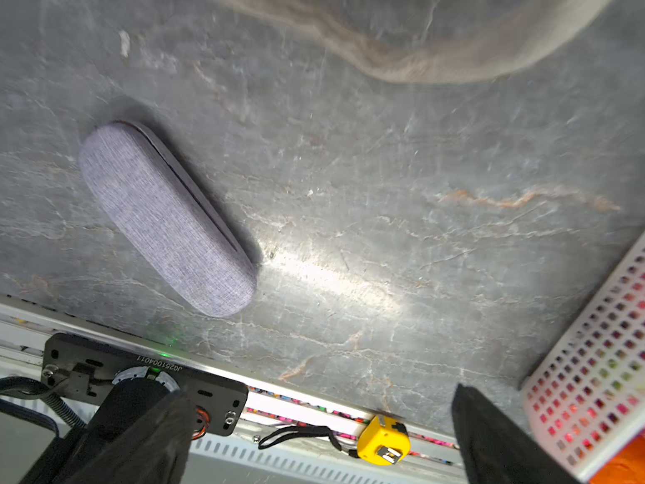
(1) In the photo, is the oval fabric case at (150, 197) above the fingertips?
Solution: Yes.
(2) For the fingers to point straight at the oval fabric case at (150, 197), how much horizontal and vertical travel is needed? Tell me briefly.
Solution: I'd say 115 mm to the left and 28 mm up.
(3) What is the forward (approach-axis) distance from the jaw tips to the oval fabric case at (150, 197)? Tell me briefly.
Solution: I'd say 132 mm.
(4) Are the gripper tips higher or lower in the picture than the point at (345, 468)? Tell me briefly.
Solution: The gripper tips are higher in the picture.
